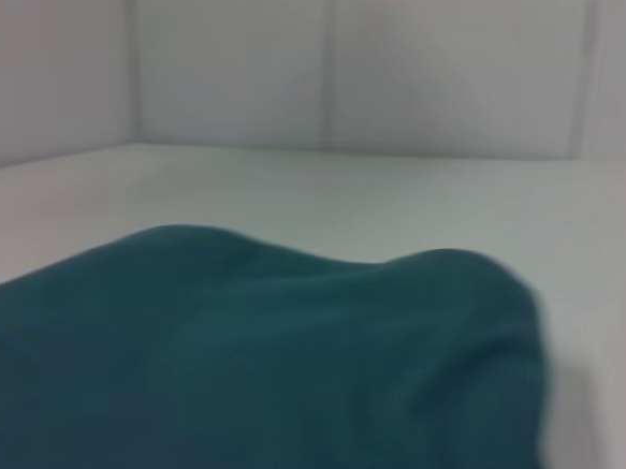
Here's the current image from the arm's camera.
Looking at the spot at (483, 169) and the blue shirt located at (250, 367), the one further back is the spot at (483, 169).
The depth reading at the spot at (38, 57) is 40.3 in.
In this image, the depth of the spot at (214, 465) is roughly 8.6 in.
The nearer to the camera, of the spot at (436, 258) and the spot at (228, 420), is the spot at (228, 420).
